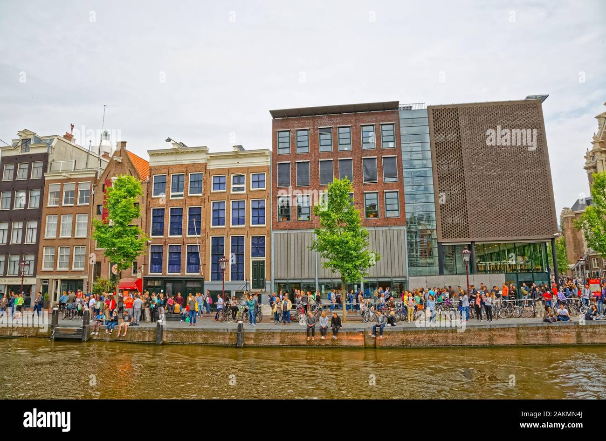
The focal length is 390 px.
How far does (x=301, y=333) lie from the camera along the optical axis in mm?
20062

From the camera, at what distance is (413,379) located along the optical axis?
13828 mm

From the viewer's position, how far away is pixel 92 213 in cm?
3809

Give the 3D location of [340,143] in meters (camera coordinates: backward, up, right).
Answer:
(-34.53, 6.83, 3.30)

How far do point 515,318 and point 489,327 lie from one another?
3.70 m

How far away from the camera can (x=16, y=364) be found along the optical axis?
1684cm

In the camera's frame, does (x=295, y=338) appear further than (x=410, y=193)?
No

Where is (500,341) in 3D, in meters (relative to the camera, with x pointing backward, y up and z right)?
(-19.16, -5.95, 9.75)

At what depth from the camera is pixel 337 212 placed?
25344 millimetres

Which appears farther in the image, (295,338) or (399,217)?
(399,217)

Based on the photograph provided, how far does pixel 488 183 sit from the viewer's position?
105 feet

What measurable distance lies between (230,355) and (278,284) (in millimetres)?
15088

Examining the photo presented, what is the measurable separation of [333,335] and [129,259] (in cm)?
1797

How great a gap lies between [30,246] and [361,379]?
38928 millimetres

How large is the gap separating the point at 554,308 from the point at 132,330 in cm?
2327

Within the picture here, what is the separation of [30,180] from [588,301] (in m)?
49.1

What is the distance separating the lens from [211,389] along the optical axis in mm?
13016

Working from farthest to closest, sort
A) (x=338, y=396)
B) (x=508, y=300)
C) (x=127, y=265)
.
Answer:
(x=127, y=265), (x=508, y=300), (x=338, y=396)

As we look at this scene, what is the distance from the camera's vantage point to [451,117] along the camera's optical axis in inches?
1310

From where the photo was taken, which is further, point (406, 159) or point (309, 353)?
point (406, 159)

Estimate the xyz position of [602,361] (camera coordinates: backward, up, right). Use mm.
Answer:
(-15961, -5801, 12341)

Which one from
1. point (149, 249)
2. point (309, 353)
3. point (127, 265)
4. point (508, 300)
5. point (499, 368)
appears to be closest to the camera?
point (499, 368)

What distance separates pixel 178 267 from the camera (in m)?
34.8
